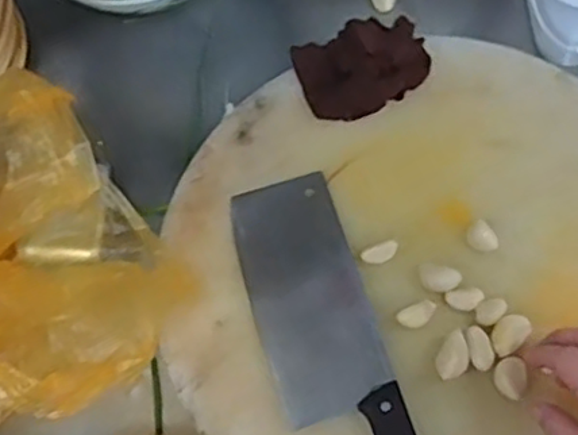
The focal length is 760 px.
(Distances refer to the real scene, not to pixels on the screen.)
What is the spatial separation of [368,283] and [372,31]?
214 mm

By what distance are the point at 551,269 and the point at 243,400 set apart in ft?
0.845

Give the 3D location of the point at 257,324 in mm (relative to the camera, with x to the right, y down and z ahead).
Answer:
(-24, 83, 587)

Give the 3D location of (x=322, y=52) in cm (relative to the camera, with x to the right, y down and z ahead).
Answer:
(2.9, -14.1, 66.3)

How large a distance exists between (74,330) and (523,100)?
408mm

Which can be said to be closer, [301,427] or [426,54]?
[301,427]

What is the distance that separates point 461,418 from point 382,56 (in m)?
0.296

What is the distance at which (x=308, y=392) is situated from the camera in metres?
0.560

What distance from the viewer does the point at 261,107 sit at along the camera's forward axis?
0.670m

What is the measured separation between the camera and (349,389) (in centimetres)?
55.7

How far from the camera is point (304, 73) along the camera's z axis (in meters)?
0.672

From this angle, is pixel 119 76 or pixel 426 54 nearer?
pixel 426 54

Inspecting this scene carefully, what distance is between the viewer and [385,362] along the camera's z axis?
0.563m

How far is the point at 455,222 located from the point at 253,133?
188mm

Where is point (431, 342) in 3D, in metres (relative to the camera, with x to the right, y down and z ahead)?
(0.107, 0.093, 0.560)

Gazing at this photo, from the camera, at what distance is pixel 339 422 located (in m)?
0.545

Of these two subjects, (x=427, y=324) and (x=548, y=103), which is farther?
(x=548, y=103)

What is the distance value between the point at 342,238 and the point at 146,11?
0.326 metres

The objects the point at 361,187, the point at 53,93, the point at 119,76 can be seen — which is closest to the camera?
the point at 53,93

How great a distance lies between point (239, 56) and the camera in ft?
2.878

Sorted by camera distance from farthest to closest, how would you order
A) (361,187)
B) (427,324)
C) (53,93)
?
(361,187), (427,324), (53,93)

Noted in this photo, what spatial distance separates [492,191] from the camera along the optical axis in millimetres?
607

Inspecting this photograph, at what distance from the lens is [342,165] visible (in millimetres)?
632
